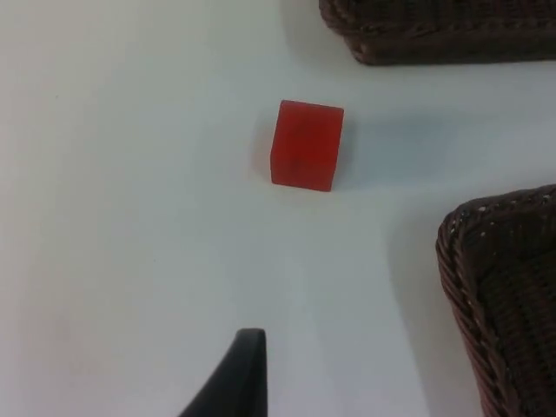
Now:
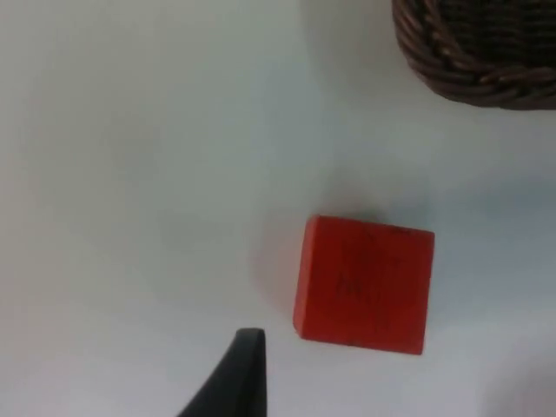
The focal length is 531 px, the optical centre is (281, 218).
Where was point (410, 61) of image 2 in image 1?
[327, 23]
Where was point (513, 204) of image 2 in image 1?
[405, 124]
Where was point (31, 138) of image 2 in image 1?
[131, 89]
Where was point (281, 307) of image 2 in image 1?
[266, 176]
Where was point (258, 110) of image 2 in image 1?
[257, 76]
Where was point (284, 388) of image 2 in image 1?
[265, 219]
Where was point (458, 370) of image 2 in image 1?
[371, 212]
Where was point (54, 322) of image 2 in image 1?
[134, 180]
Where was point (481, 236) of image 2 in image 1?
[386, 141]
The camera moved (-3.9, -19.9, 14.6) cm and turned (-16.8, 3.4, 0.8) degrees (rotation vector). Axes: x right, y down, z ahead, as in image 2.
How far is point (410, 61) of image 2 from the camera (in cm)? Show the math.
Same point in image 1: (327, 23)
Lens distortion: small
Corrected for the turn = (327, 23) rotated by (16.8, -3.4, -0.8) degrees = (296, -181)
Shift in y = -181 − 61 = -242 px
Pixels from centre = -181 − 218 = -399 px
Depth = (focal length × move down − pixels from centre × move ahead) / shift = (531 × (-19.9) − (-399) × 14.6) / (-242) = (-10566.9 − (-5825.4)) / (-242) = -4741.5 / (-242) = 19.6 cm
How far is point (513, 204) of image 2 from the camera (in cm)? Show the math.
Same point in image 1: (405, 124)
Lens distortion: small
Corrected for the turn = (405, 124) rotated by (16.8, -3.4, -0.8) degrees = (380, -50)
Shift in y = -50 − 204 = -254 px
Pixels from centre = -50 − 218 = -268 px
Depth = (focal length × move down − pixels from centre × move ahead) / shift = (531 × (-19.9) − (-268) × 14.6) / (-254) = (-10566.9 − (-3912.8)) / (-254) = -6654.1 / (-254) = 26.2 cm
